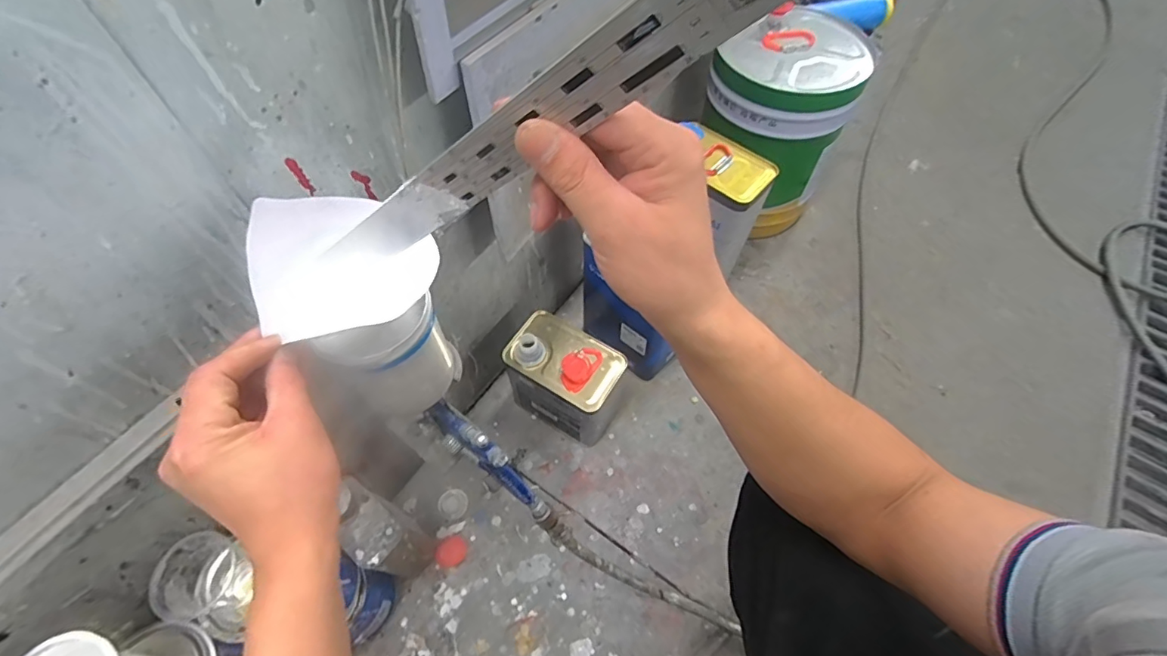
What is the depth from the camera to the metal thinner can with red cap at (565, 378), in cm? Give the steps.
Edges: (507, 344), (617, 410)
Real size across the view ≈ 20.2 cm
Size in pixels = √((617 − 507)² + (410 − 344)²) = 128 px
Focal length ≈ 510 px
Depth = focal length × real size / size in pixels = 510 × 20.2 / 128 = 80.5 cm
